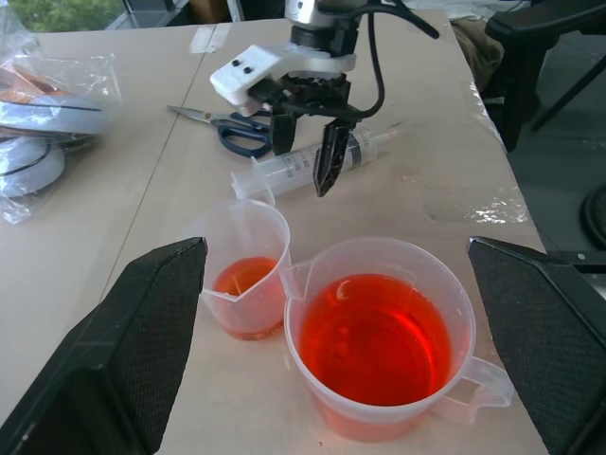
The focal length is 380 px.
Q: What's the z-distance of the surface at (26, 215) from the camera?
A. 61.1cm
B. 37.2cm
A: B.
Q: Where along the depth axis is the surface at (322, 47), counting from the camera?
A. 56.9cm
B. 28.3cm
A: B.
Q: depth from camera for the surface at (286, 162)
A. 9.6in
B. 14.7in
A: B.
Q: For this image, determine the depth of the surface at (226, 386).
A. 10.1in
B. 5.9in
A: A.
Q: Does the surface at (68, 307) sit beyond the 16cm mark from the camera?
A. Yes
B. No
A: A.
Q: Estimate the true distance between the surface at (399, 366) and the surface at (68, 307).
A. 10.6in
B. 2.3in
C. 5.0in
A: A.
